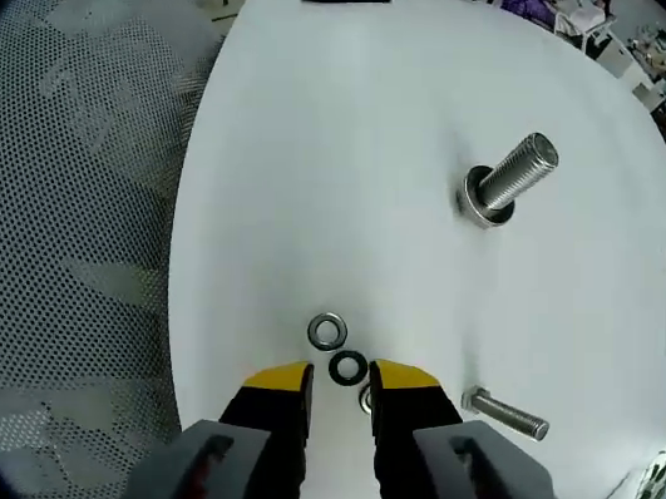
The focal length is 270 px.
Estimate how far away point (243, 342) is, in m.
0.13
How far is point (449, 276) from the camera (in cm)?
13.8
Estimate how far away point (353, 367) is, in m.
0.13
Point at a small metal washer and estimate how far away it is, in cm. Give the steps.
Pixel: (327, 317)
Edge pixels: (307, 332), (346, 332)
Size in pixels = 346 − 307 = 39 px
True size ≈ 2.0 cm
Distance = focal length × true size / size in pixels = 270 × 2.0 / 39 = 13.8 cm
